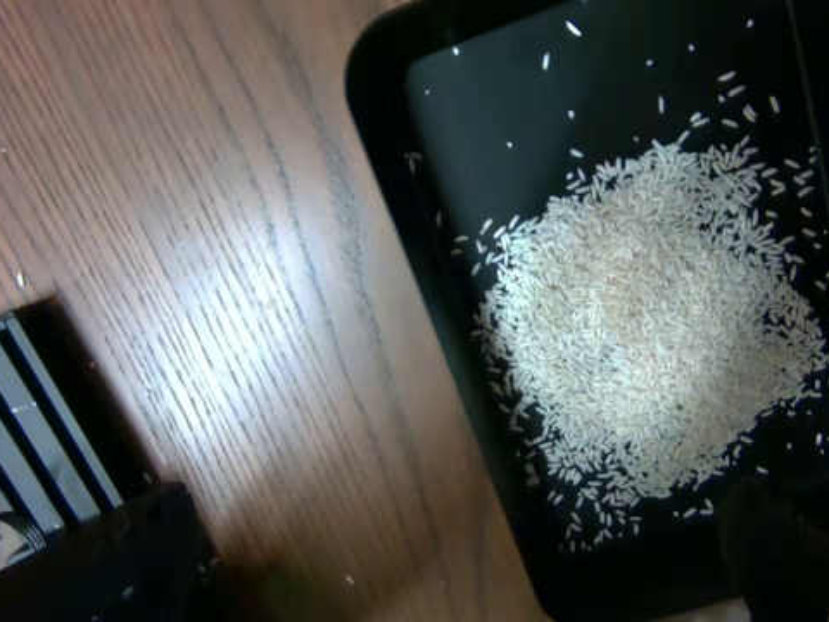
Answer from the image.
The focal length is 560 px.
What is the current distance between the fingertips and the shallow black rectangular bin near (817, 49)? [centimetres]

about 23.6 cm

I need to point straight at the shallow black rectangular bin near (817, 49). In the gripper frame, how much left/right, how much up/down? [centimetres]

14.4 cm to the right / 6.9 cm up

